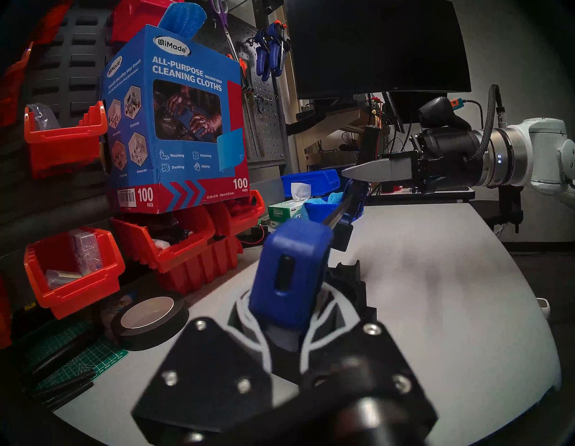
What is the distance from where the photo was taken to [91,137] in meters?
0.22

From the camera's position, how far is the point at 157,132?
24.1 centimetres

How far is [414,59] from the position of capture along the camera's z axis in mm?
583

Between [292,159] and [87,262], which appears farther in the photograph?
[292,159]

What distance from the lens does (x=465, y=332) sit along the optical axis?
198mm

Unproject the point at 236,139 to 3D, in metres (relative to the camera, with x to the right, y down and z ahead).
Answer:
(-0.085, -0.143, 0.360)

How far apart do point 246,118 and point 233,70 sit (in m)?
0.31

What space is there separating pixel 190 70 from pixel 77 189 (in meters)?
0.28

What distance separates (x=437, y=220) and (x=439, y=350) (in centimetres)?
46.7

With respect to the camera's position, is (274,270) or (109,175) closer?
(274,270)

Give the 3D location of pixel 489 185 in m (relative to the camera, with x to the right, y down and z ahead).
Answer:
(0.257, -0.049, 0.238)

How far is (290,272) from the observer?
0.08 metres

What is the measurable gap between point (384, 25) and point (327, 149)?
0.92 metres

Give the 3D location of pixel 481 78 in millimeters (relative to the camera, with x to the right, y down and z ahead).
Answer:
(1868, -1402, 1601)

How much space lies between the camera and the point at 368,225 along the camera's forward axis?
60.3 centimetres

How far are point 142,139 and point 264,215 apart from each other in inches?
23.36

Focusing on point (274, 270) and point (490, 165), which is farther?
point (490, 165)

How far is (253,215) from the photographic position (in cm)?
42.6

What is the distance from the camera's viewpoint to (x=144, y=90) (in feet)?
0.73

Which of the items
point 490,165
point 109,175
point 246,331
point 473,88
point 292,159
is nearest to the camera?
point 246,331

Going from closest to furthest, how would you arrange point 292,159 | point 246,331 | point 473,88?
1. point 246,331
2. point 292,159
3. point 473,88

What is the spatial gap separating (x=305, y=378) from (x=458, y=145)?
0.29m

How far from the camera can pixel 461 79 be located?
0.60 metres
